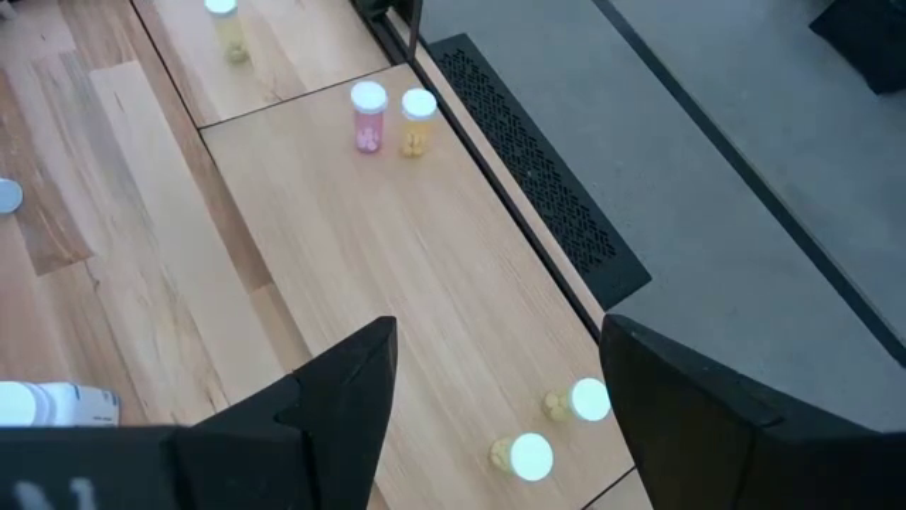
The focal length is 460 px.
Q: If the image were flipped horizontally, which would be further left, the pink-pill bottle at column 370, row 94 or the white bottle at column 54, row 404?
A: the pink-pill bottle
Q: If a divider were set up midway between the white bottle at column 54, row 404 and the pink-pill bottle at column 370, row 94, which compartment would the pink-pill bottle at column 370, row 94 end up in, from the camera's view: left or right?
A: right
